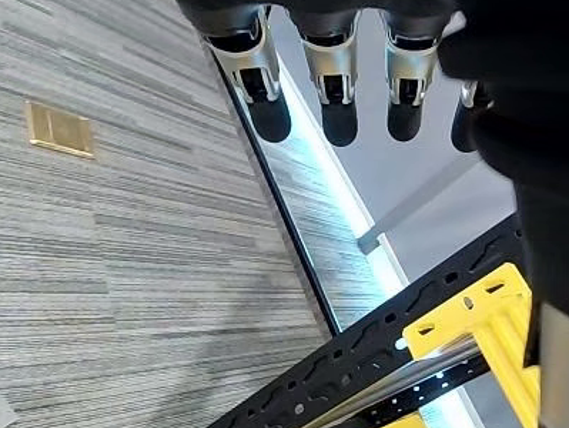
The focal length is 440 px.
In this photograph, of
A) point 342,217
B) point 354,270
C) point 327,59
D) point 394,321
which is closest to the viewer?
point 327,59

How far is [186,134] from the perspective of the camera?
123.5 centimetres

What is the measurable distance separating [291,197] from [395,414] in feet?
2.463

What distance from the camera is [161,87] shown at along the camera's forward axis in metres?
1.300

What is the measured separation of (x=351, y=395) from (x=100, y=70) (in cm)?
107.9

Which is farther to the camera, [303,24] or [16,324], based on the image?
[16,324]

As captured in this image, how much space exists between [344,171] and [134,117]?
26.97 inches

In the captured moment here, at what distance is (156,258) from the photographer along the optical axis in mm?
919

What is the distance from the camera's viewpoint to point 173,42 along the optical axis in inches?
58.85

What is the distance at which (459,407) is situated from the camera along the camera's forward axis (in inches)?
41.52

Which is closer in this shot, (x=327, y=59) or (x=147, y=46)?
(x=327, y=59)

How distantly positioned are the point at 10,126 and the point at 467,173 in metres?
1.057

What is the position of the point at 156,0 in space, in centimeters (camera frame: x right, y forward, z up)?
(-39.2, 159.4, 67.1)

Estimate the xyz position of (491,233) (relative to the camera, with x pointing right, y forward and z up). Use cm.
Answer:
(13.8, 28.1, -1.2)

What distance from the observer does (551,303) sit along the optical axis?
58 mm

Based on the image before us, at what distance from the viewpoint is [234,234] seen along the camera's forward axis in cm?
110.8

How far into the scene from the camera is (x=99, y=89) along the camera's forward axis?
1133 millimetres

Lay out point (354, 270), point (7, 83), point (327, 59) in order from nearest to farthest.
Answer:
point (327, 59), point (7, 83), point (354, 270)

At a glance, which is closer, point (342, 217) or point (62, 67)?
point (62, 67)

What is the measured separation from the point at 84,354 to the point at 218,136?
75.8 centimetres

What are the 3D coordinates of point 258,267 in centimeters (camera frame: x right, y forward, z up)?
(-5.8, 108.8, -13.0)

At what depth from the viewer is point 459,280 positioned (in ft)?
0.943

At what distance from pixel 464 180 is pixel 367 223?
13.71 inches
